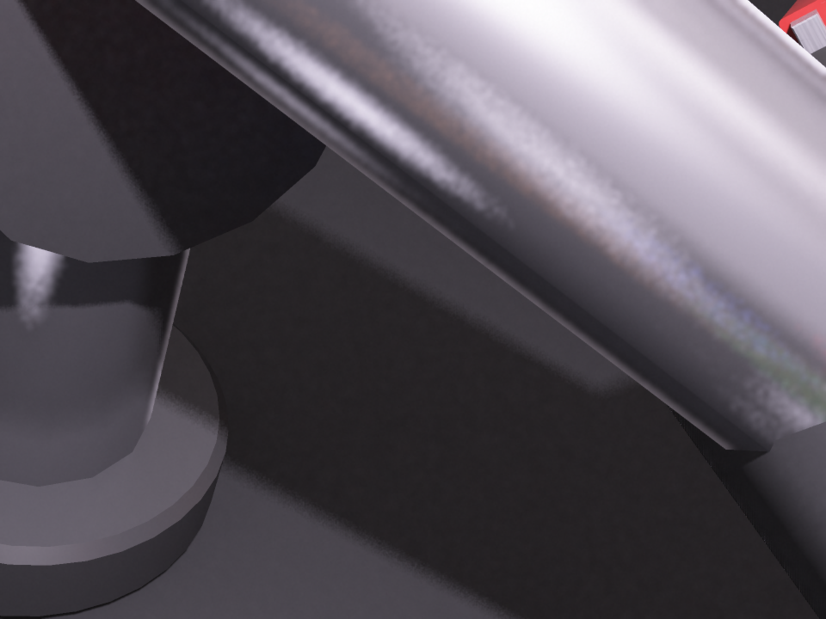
estimated 3D distance, the spot at column 503, row 75 to the spot at column 101, row 373 (centimeters) = 20.0
the spot at column 92, row 592 z-depth (centimeters) = 43.4
camera-to-spot at column 101, row 373 distance (centimeters) = 40.6
the spot at column 200, row 345 distance to camera (centimeters) = 54.6
the spot at column 667, row 46 depth (from camera) (centimeters) = 25.5
measured depth of the spot at column 503, row 75 (centimeters) = 25.0
the spot at column 755, row 0 vs the spot at column 390, row 36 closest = spot at column 390, row 36
